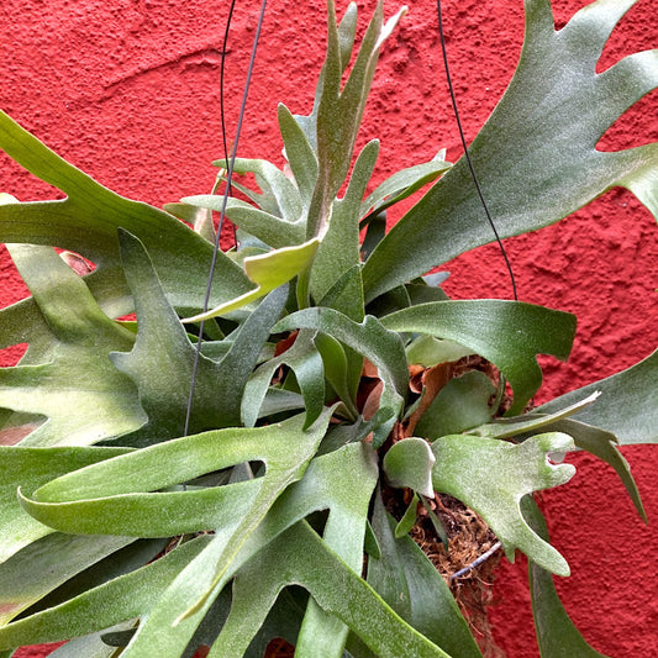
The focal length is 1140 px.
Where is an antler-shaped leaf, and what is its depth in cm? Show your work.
Position in the image: (177, 358)
Endpoints: (125, 232), (216, 425)
Size in pixels = sqrt((216 - 125)^2 + (425 - 232)^2) = 213 px
Physical size: about 16.8 cm
Distance = focal length * physical size / size in pixels = 1140 * 16.8 / 213 = 89.9 cm
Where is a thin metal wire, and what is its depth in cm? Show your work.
Position in the image: (477, 562)
Endpoints: (451, 579), (500, 545)
Size in pixels = sqrt((500 - 451)^2 + (579 - 545)^2) = 60 px
Physical size: about 5.1 cm
Distance = focal length * physical size / size in pixels = 1140 * 5.1 / 60 = 96.9 cm
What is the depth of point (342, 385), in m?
0.94
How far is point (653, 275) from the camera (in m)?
1.25
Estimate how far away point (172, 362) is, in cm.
89.7
